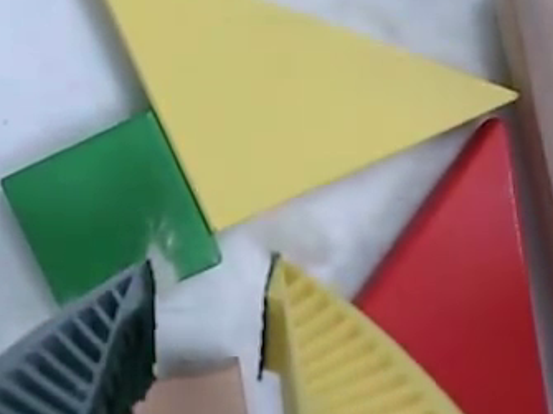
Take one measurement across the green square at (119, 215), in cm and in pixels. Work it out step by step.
True size ≈ 3.6 cm
Edge pixels: (35, 257), (186, 183)
Apparent size = √((186 - 35)² + (257 - 183)²) = 168 px
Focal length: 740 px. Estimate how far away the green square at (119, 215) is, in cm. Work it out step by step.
Distance from the camera = focal length × true size / apparent size = 740 × 3.6 / 168 = 15.9 cm
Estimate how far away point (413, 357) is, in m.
0.156
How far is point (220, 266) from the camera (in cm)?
16.4
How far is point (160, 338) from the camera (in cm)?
16.5
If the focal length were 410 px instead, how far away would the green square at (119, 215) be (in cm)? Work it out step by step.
Distance from the camera = focal length × true size / apparent size = 410 × 3.6 / 168 = 8.8 cm
